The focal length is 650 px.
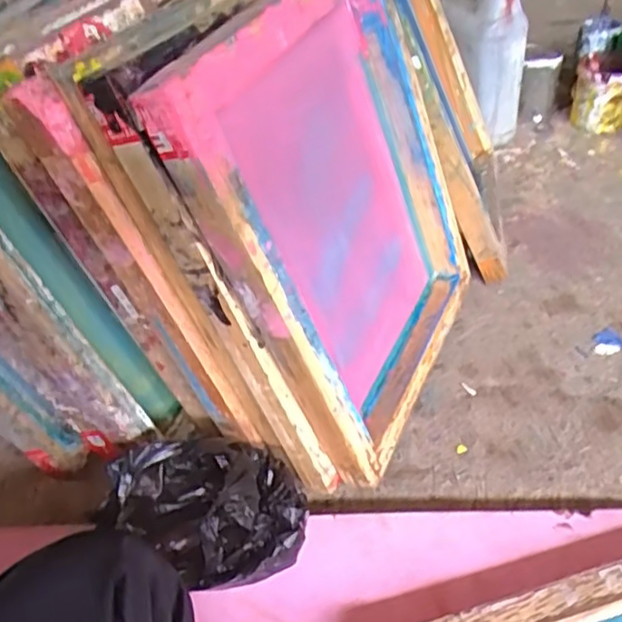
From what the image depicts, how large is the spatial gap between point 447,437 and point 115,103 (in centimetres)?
51.2

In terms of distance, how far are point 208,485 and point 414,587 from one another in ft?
0.800

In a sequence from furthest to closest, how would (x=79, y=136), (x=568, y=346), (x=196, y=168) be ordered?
(x=568, y=346) > (x=79, y=136) > (x=196, y=168)

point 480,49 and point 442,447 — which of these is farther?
point 480,49

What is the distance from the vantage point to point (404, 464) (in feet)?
2.452

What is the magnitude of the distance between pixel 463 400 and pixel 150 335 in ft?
1.271

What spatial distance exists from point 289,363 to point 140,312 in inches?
6.09

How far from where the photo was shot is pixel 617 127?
4.094 ft

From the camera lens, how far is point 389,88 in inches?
29.40

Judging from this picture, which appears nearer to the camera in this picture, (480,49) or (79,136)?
(79,136)

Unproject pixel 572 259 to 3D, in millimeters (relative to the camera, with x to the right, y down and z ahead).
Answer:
(408, -80, 985)

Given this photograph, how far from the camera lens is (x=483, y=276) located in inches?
37.64

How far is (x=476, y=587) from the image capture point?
0.620m

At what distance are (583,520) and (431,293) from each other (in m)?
0.354

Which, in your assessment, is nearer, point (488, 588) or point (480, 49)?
point (488, 588)

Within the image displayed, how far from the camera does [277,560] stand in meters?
0.627

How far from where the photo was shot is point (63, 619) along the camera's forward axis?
45.5cm

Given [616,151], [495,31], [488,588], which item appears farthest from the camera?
[616,151]

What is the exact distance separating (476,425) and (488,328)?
0.564 ft

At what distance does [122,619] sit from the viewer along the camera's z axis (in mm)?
471

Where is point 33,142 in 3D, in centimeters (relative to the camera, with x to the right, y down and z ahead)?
(-22.0, -13.3, 54.0)

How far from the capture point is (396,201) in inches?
31.62

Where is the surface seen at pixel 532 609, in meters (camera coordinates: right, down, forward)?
(0.197, 0.266, 0.557)
